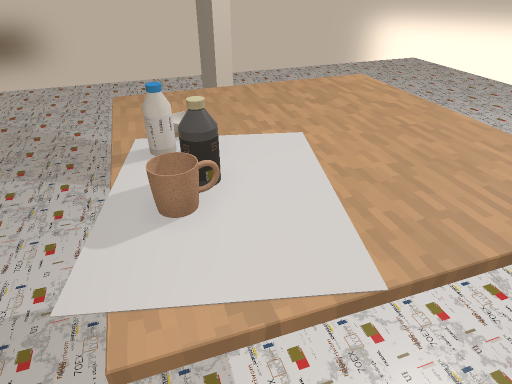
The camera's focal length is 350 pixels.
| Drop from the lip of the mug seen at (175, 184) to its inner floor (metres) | 0.073 |
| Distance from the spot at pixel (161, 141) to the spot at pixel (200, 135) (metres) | 0.178 |
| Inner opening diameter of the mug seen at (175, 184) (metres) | 0.075 |
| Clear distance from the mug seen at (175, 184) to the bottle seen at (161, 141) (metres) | 0.156 |
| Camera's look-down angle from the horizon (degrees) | 32 |
